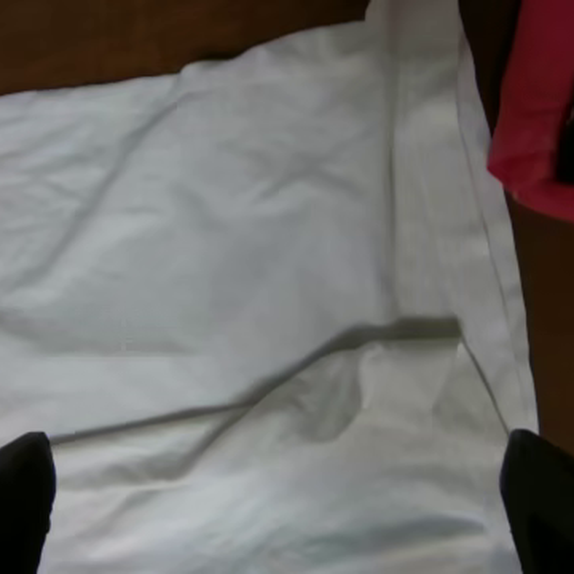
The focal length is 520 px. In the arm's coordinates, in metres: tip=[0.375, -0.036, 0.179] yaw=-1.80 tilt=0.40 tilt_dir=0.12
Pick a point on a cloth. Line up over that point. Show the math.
Cloth: at (557, 37)
Going straight down, the gripper lands at: (325, 331)
Gap right in the image ≈ 0.106 m
Gap up in the image ≈ 0.143 m
Image right, in the arm's axes = (cos(yaw), sin(yaw)) = (cos(-1.80), sin(-1.80)) = (-0.227, -0.974)
Image up, in the arm's axes = (-sin(yaw), cos(yaw)) = (0.974, -0.227)
Move = gap right · image right + gap up · image up = 0.106 · (-0.227, -0.974) + 0.143 · (0.974, -0.227) = (0.115, -0.136) m
Target = tip + move = (0.375, -0.036) + (0.115, -0.136) = (0.490, -0.172) m
Distance to move = √(0.115² + (-0.136)²) = 0.178 m
Lined up already (within 0.02 m)? 0.178 ≥ 0.02, so no
